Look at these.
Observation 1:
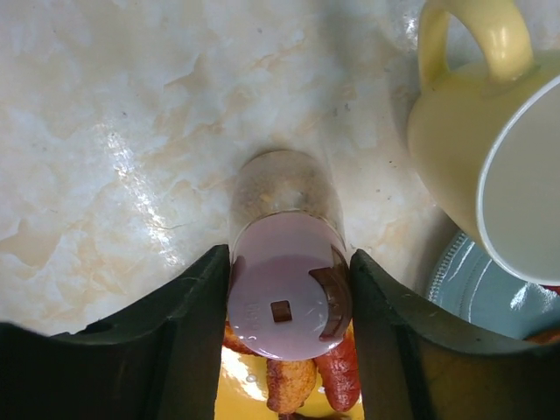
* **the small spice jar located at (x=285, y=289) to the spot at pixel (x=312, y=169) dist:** 0.09 m.
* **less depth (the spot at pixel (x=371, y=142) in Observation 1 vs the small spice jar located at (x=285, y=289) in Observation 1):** The small spice jar located at (x=285, y=289) in Observation 1.
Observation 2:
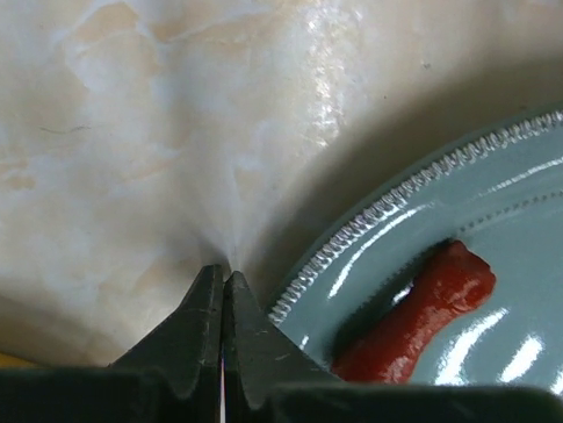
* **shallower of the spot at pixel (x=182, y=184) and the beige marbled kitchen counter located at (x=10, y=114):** The beige marbled kitchen counter located at (x=10, y=114).
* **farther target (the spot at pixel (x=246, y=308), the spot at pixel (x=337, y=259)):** The spot at pixel (x=337, y=259).
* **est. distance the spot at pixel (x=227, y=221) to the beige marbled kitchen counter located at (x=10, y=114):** 0.06 m.
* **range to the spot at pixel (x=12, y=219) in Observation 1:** 0.23 m.
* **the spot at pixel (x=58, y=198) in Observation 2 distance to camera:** 0.12 m.
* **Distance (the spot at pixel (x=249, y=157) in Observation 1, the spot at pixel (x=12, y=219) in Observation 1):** 0.15 m.
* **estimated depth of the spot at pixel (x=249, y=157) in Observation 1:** 0.22 m.
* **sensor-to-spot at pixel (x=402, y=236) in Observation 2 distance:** 0.14 m.
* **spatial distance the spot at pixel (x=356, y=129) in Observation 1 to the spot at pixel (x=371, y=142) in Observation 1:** 0.01 m.
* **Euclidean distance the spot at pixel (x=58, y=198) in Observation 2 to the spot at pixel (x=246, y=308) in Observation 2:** 0.06 m.
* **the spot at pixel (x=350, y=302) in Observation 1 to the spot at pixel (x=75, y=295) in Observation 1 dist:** 0.21 m.
